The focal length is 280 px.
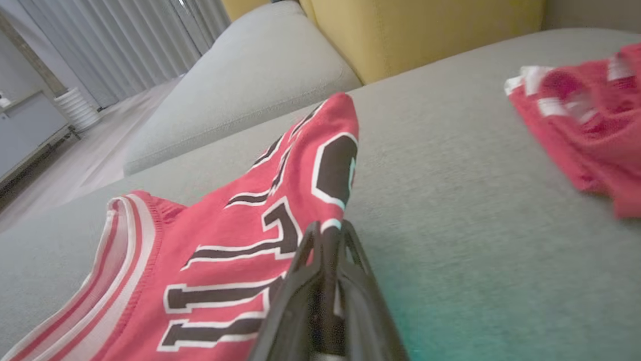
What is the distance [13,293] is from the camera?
0.258m

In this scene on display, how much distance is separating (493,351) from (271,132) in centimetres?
29.5

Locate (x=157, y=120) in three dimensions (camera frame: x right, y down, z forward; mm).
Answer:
(-380, -140, 675)

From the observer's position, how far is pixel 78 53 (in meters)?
3.258

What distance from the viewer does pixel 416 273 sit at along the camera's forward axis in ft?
0.475

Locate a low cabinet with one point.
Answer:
(7, 133)

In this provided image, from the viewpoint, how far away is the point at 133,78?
3.471 meters

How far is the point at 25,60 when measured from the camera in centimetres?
269.6

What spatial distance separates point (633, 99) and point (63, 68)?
4461 mm

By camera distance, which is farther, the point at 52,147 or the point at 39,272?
the point at 52,147

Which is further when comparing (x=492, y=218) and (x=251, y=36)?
(x=251, y=36)

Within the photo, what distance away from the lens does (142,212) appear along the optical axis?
19.8cm

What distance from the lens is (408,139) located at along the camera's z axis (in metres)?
0.236

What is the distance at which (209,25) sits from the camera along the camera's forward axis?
10.787 ft

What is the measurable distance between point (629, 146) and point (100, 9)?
4230 mm

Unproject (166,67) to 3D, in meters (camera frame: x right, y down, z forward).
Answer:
(-1.806, -1.323, 3.452)

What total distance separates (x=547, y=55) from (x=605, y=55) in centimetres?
4.8
